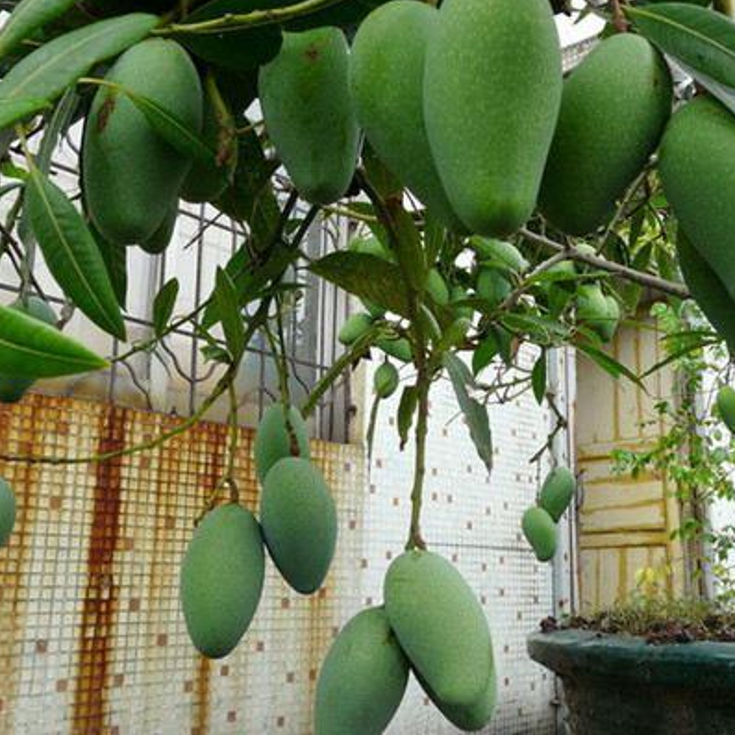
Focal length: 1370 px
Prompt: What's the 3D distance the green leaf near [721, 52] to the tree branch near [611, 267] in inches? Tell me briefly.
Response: About 34 in.

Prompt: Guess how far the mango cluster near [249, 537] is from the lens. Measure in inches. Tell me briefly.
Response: Depth: 44 in.

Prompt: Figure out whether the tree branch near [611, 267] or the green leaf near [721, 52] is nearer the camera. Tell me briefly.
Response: the green leaf

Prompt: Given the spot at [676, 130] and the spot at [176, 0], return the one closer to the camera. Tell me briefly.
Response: Should be the spot at [676, 130].

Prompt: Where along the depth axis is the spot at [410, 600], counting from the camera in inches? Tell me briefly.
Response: 40 in.

